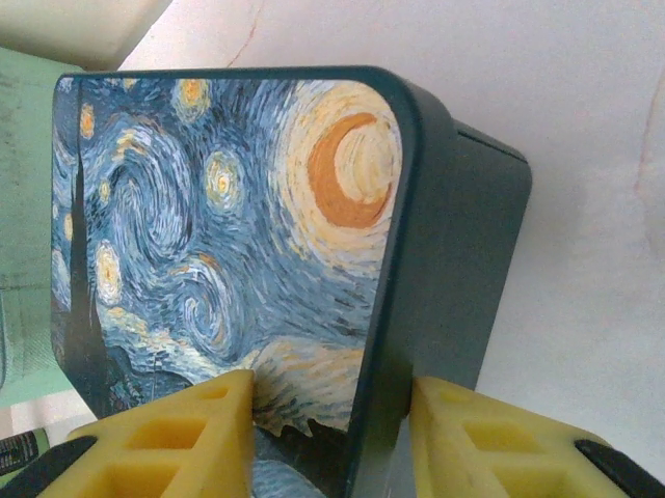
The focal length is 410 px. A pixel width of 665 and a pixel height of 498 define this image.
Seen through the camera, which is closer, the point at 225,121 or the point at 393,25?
the point at 225,121

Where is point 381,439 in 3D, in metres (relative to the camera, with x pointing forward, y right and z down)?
(0.080, 0.010, 0.038)

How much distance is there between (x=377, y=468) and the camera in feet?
0.269

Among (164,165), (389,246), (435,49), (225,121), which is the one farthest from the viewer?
(435,49)

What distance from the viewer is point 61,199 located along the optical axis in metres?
0.172

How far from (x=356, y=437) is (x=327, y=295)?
27 mm

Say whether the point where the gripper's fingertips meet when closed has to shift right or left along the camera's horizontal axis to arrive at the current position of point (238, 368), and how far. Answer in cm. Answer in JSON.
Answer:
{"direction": "left", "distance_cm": 2.3}

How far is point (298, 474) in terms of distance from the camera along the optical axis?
0.279ft

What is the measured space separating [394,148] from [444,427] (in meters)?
0.048

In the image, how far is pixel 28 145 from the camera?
27.2cm

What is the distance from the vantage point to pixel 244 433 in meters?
0.078

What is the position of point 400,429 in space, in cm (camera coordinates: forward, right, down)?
(8.8, 1.5, 3.9)

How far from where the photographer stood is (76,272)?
166 millimetres

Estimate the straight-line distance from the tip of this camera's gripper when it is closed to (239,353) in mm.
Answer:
25

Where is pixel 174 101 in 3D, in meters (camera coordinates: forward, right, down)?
(0.109, -0.042, -0.040)

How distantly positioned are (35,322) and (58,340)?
0.235 feet

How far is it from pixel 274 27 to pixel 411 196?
0.537 ft

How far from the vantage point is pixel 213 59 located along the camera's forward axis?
0.225 m

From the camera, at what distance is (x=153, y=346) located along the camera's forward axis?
0.125 metres

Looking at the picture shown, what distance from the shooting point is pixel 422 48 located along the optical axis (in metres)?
0.143

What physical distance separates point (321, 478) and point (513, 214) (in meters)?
0.086

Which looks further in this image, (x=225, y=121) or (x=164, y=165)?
(x=164, y=165)

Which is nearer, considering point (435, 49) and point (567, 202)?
point (567, 202)

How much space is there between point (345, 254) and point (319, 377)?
25 mm

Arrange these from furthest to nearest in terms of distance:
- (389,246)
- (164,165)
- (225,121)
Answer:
1. (164,165)
2. (225,121)
3. (389,246)

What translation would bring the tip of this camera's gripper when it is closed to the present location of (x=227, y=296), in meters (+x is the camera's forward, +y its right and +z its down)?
(0.005, -0.026, -0.022)

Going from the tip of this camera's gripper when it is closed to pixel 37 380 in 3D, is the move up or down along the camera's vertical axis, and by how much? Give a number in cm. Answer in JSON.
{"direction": "down", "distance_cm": 5.1}
